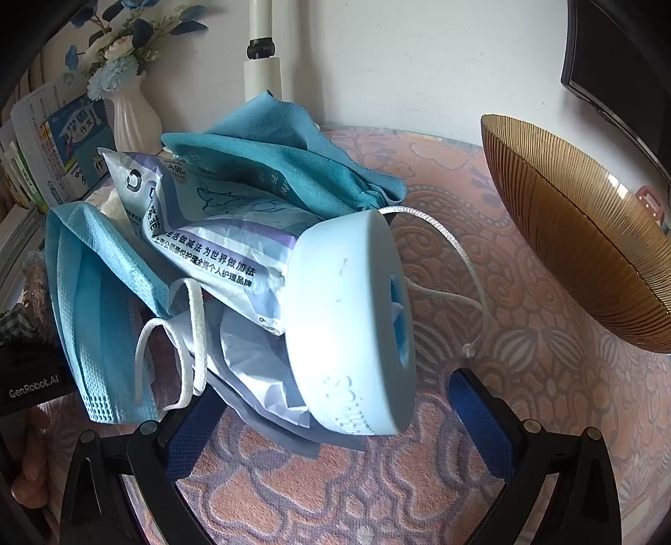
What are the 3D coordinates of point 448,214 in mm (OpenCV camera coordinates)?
(80, -59, 167)

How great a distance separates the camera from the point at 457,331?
4.54 inches

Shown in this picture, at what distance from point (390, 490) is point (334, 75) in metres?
0.365

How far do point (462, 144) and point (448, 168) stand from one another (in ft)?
0.324

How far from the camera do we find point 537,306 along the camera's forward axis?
120mm

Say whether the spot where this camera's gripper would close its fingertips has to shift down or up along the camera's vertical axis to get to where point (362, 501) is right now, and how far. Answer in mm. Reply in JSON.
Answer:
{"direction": "down", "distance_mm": 40}

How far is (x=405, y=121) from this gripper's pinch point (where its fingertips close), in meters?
0.293

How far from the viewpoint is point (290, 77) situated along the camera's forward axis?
227mm

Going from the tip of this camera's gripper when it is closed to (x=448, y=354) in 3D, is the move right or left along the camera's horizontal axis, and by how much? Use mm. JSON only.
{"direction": "right", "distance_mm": 49}

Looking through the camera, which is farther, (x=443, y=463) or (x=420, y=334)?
(x=420, y=334)

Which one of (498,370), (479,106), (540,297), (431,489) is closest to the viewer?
(431,489)

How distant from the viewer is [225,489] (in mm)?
75

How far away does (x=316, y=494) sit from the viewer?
0.076 m

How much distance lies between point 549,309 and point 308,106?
32.9cm

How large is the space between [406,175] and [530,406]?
19.4 cm

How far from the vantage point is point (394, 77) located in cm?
21.2

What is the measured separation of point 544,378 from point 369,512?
10.4 centimetres

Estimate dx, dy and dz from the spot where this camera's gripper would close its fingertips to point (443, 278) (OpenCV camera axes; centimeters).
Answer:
(5.7, -4.7, 0.5)

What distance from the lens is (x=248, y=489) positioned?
0.076 metres

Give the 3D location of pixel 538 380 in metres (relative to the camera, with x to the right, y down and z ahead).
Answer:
(0.100, 0.042, 0.096)

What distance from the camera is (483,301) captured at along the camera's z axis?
125 millimetres

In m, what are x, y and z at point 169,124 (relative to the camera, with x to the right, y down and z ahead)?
(-0.267, -0.272, 0.275)

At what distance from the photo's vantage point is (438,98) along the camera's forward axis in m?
0.222

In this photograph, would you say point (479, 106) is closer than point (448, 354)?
No

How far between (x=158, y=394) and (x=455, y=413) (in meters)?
0.136

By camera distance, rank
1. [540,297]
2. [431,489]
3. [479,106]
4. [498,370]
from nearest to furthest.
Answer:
[431,489]
[498,370]
[540,297]
[479,106]

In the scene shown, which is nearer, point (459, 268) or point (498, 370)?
point (498, 370)
